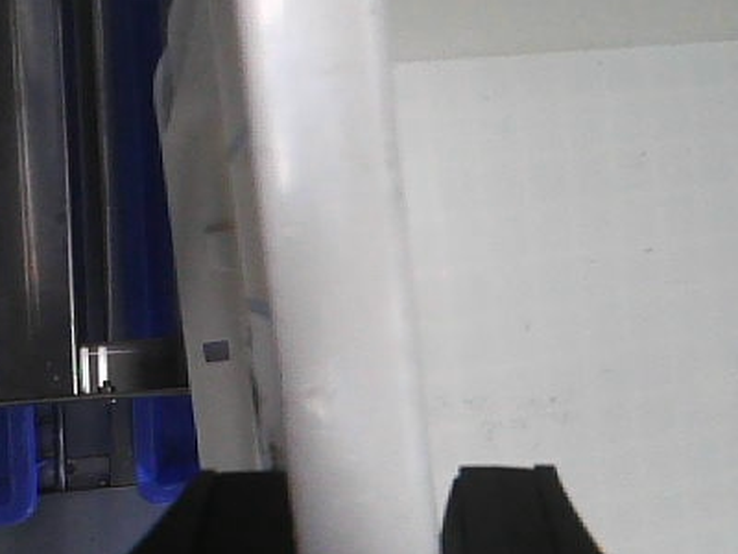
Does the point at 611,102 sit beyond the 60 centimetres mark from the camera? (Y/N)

N

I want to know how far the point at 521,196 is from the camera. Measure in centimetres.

Somewhere near 33.4 centimetres.

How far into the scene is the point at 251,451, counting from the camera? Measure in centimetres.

The point at 251,451 sits about 19.5 centimetres away.

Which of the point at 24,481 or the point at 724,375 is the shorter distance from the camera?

The point at 724,375 sits closer.

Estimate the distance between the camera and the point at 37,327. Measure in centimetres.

40.3 centimetres, roughly.

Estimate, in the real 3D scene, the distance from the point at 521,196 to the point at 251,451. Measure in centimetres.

My estimate is 17.4 centimetres.

